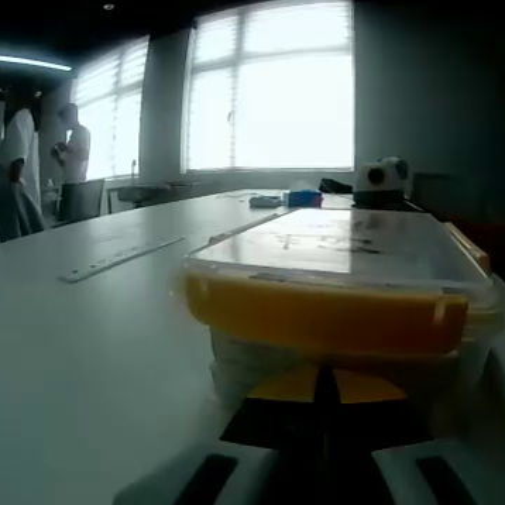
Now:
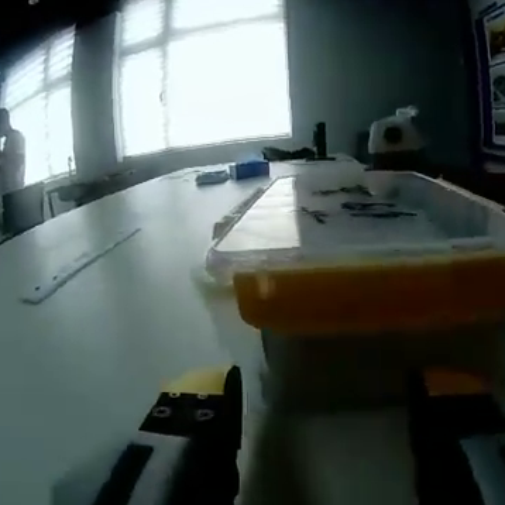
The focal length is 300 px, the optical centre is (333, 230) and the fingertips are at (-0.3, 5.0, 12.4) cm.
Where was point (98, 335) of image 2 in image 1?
[120, 320]
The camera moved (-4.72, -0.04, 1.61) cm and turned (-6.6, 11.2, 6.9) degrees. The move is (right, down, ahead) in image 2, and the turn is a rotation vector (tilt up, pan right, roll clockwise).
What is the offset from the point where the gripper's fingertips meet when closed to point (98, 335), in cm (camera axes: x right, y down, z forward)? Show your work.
Match in image 1: (120, 320)
Lens distortion: too large to triangulate
Depth by eye ~ 19.0 cm
Right of the camera ~ -20.6 cm
Down from the camera ~ 9.1 cm
From the fingertips = (right, down, depth) - fingertips = (-20.6, 9.1, 19.0) - (-0.3, 5.0, 12.4) = (-20.3, 4.1, 6.6) cm
Between the fingers? no
